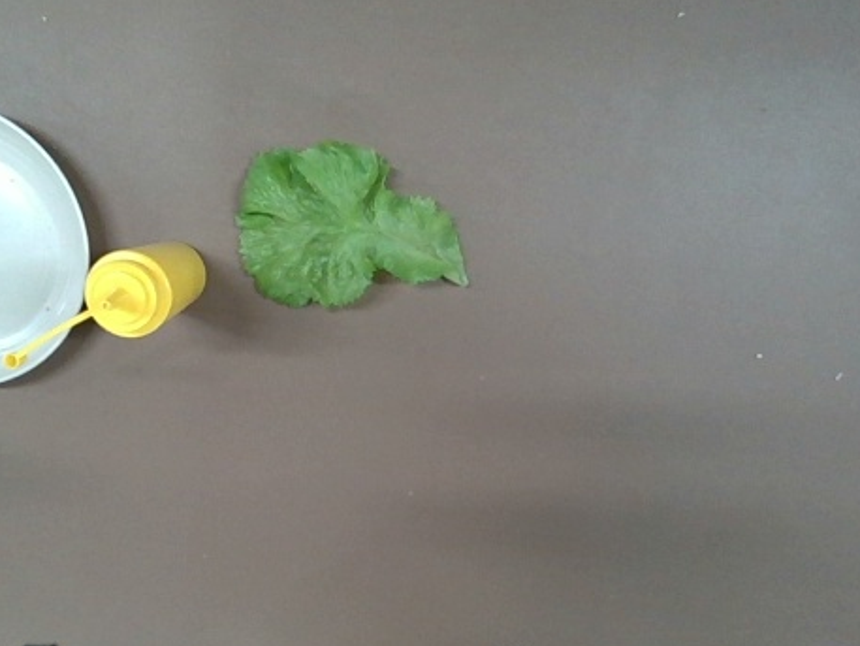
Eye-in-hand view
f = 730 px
Input: Panning which way, left or right, would carry the yellow squeeze bottle near (145, 290) out of view before it ever reaches the centre?
Output: right
Input: If a sheet were pulled sideways across the picture so it covered the yellow squeeze bottle near (145, 290) before the green lettuce leaf, which side would it come from, right or left?
Output: left
